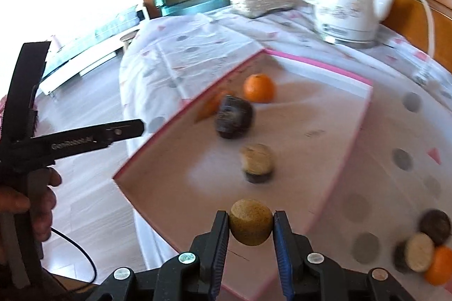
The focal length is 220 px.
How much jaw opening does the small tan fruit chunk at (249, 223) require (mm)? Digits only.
22
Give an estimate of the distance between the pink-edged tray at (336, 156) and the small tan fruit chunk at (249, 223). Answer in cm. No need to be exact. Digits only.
16
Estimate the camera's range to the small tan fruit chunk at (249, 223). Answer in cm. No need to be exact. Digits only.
10
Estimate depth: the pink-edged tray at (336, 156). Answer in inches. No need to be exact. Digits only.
9
